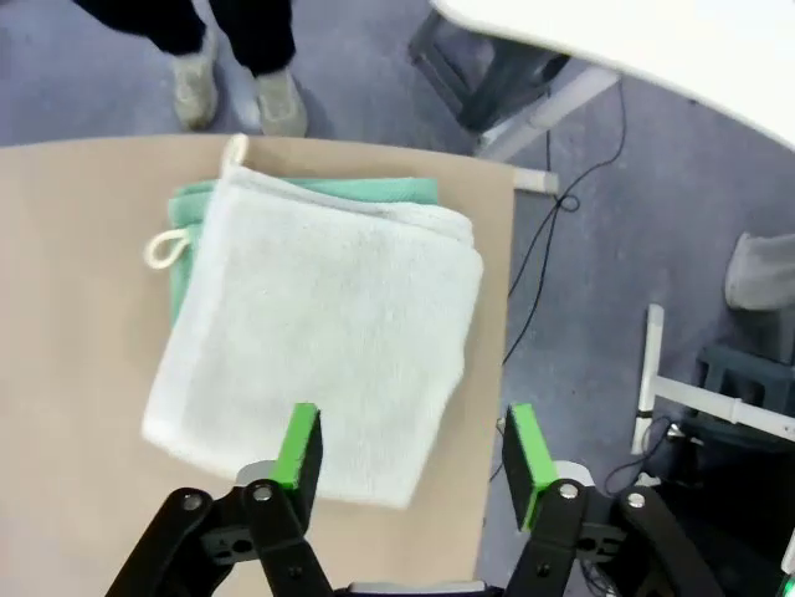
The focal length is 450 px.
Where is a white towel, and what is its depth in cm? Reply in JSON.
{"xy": [332, 304], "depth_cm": 24.3}
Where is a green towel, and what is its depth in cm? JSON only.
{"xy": [189, 204], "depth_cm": 27.0}
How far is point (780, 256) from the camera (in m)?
1.116
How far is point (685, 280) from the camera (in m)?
1.338
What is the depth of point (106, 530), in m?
0.286
